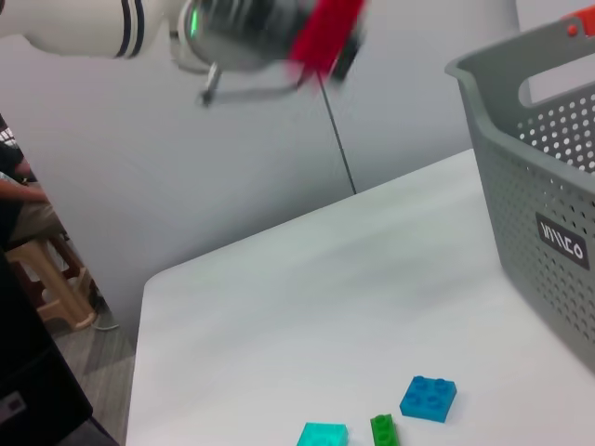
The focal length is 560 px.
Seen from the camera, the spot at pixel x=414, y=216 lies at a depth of 673 millimetres.
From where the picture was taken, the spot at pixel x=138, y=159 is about 741 millimetres away.
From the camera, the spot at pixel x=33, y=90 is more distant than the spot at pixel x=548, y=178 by 348 millimetres.
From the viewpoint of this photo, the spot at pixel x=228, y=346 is 559 millimetres away.
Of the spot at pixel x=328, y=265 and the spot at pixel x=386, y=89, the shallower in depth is the spot at pixel x=328, y=265.
